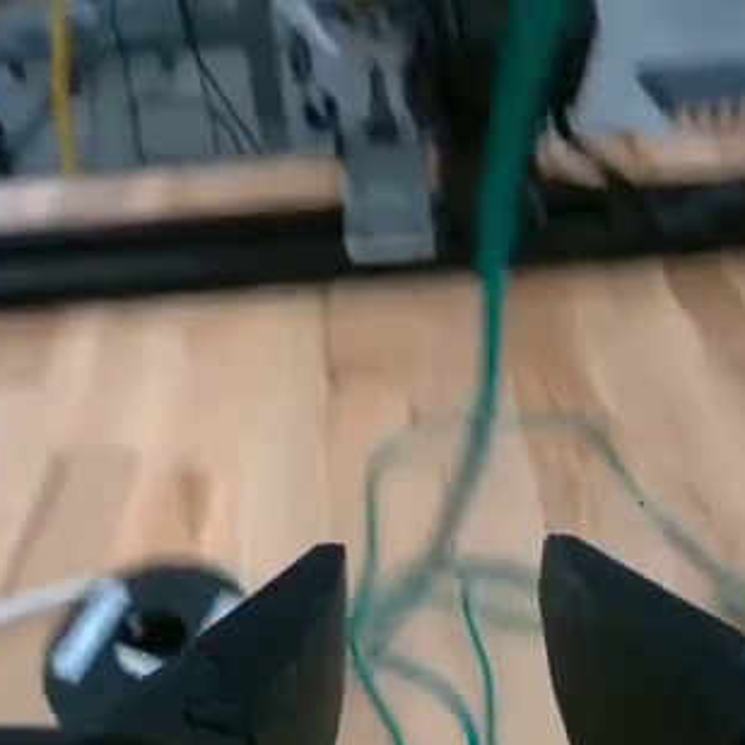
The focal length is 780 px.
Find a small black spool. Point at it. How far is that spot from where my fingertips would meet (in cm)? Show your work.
Where the fingertips would meet: pixel (452, 578), depth: about 11.0 cm
Small black spool: pixel (136, 623), depth: about 25.6 cm
Ahead = object depth - fingertip depth = 25.6 - 11.0 = 14.6 cm
Right of the fingertips: about -9.0 cm
Down from the fingertips: about 4.1 cm
Distance = sqrt(ahead^2 + right^2 + down^2) = sqrt(14.6^2 + (-9.0)^2 + 4.1^2) = 17.6 cm
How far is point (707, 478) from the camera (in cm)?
32.5
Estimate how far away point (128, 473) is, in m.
0.35
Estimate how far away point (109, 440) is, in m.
0.37
